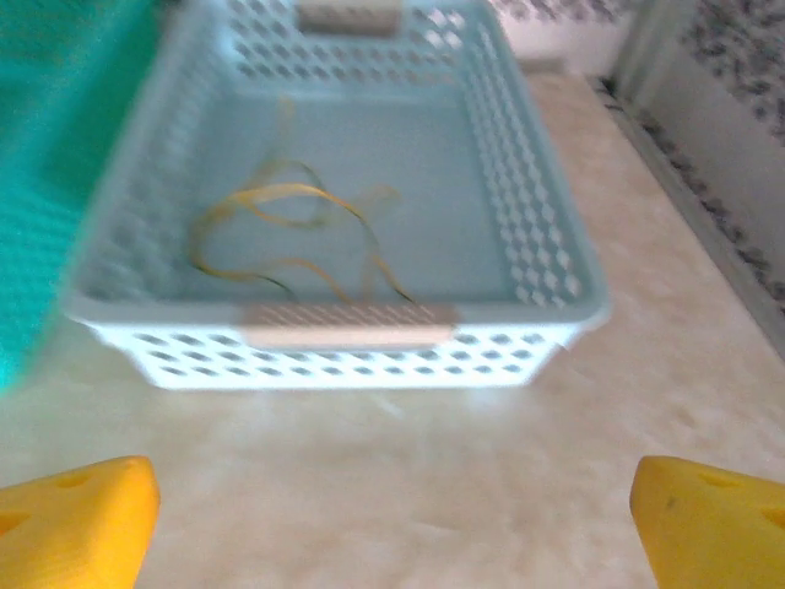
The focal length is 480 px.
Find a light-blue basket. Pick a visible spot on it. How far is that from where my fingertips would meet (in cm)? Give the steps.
Where the fingertips would meet: at (396, 482), depth ~ 9.3 cm
Light-blue basket: at (410, 98), depth ~ 40.5 cm
Forward = object depth - fingertip depth = 40.5 - 9.3 = 31.2 cm
Right of the fingertips ~ 1.4 cm
Down from the fingertips ~ -20.4 cm
Distance = sqrt(forward**2 + right**2 + down**2) = sqrt(31.2**2 + 1.4**2 + (-20.4)**2) = 37.3 cm
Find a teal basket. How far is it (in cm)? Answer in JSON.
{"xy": [75, 55], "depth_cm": 22.4}
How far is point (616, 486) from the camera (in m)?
0.23
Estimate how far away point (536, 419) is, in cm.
24.8
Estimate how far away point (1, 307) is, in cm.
21.2
